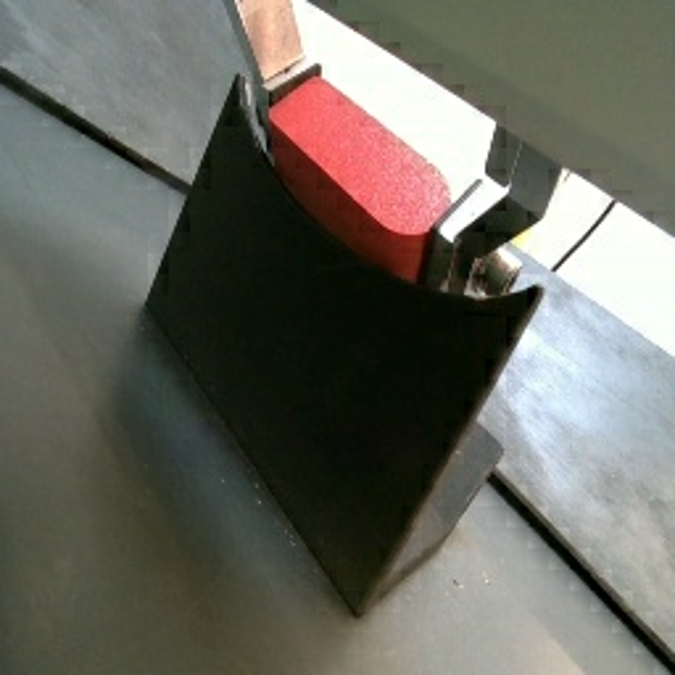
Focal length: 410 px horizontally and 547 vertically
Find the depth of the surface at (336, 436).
11.4cm or so.
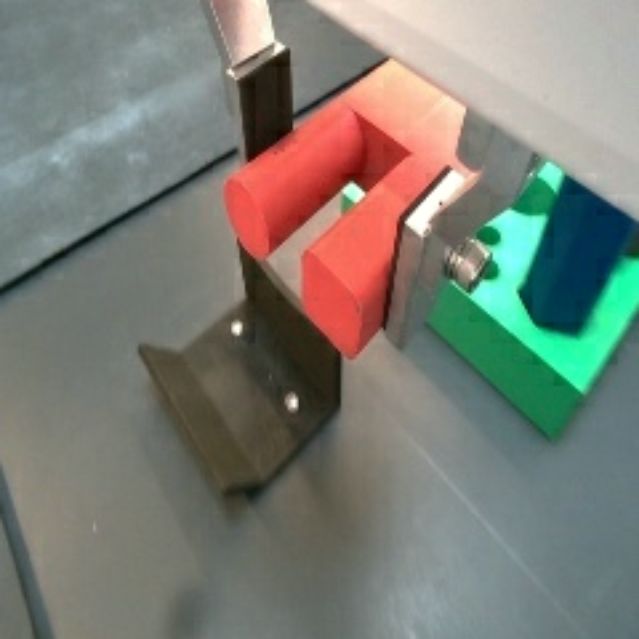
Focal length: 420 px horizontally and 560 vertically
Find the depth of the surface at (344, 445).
31.3cm or so.
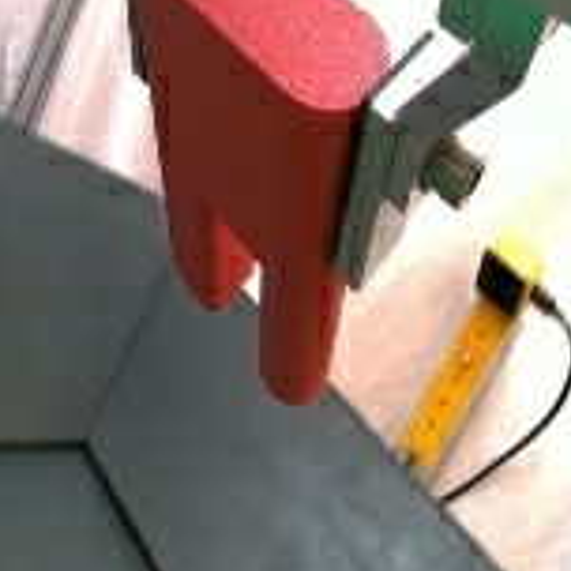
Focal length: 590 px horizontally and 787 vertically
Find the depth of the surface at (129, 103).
89.6cm or so.
